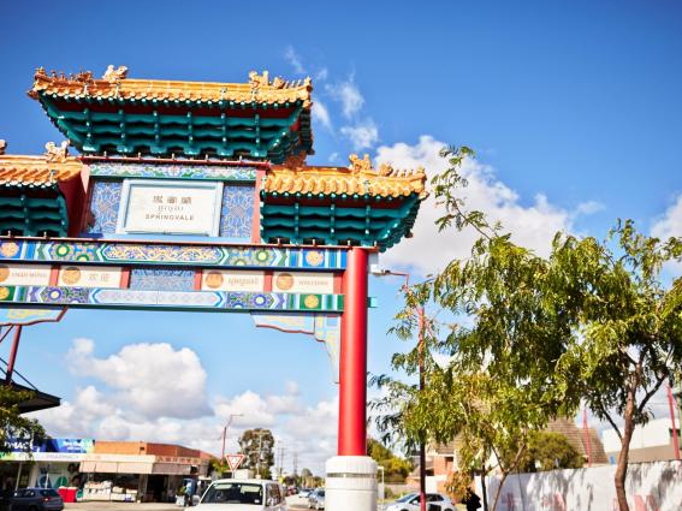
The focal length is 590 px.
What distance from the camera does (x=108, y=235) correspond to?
12970 millimetres

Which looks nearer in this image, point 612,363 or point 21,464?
point 612,363

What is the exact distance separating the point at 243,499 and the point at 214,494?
0.72 m

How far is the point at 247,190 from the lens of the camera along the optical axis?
1338 cm

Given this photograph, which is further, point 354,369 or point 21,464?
point 21,464

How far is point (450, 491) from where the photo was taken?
101ft

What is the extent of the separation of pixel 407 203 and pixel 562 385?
18.0ft

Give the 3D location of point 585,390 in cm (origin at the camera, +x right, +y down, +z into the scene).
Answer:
(387, 213, 926)

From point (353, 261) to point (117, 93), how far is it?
20.6ft

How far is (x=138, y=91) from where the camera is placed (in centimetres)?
1316

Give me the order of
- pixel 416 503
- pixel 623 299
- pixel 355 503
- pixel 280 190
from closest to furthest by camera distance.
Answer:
pixel 623 299, pixel 355 503, pixel 280 190, pixel 416 503

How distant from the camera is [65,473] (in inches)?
1893

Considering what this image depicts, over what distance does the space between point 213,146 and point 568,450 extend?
1654 inches

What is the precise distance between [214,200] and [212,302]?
94.4 inches

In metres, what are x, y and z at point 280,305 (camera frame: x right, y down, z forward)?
(-1.23, 1.04, 12.22)

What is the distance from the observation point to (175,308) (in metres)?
12.4

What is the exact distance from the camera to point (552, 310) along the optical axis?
8.61m

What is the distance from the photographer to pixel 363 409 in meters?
11.4

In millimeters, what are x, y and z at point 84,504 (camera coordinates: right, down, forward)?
(-18612, 18113, 43431)

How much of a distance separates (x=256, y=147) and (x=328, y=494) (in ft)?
24.8

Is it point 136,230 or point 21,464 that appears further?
point 21,464

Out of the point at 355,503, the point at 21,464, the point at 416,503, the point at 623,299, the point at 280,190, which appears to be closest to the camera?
the point at 623,299

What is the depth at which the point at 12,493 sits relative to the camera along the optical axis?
24276 millimetres
